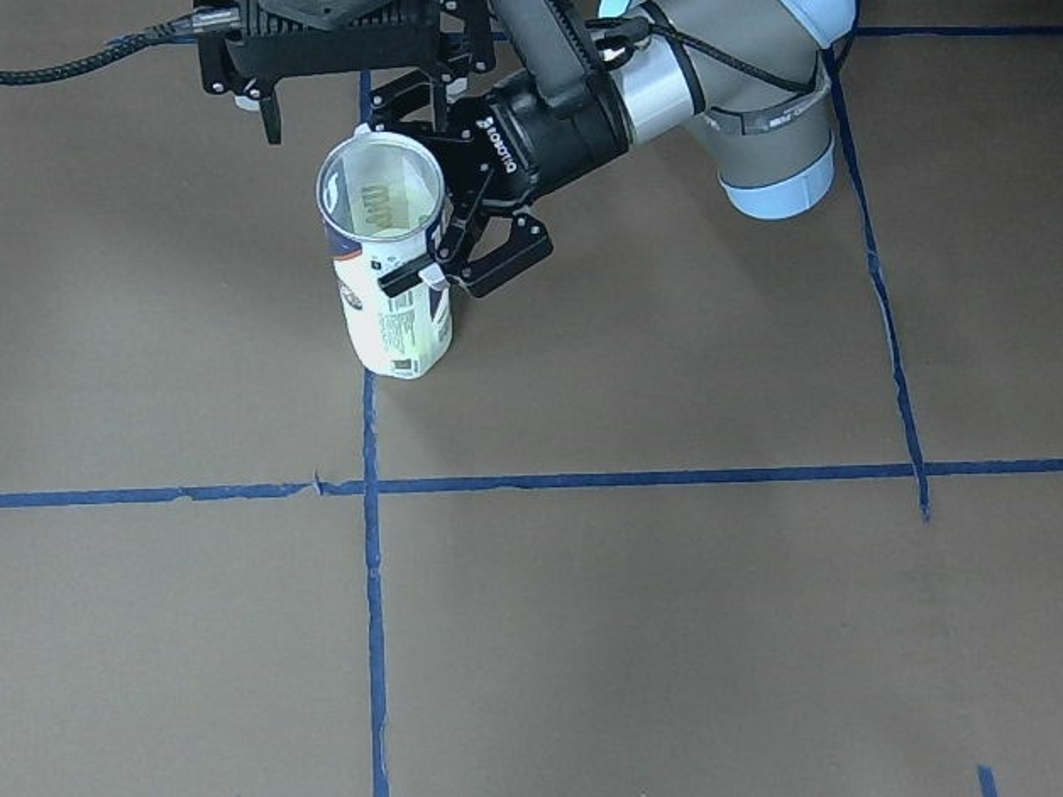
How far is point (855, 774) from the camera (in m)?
0.771
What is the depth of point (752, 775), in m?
0.764
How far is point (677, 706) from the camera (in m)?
0.782
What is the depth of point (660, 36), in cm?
67.5
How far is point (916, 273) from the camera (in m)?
0.926
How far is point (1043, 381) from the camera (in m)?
0.889
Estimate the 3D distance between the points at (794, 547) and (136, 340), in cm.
50.4
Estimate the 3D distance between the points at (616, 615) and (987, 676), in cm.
25.8
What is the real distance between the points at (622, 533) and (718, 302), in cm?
20.5
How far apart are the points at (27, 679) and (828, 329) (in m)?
0.630
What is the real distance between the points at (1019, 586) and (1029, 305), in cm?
22.9
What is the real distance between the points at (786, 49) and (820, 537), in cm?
35.0
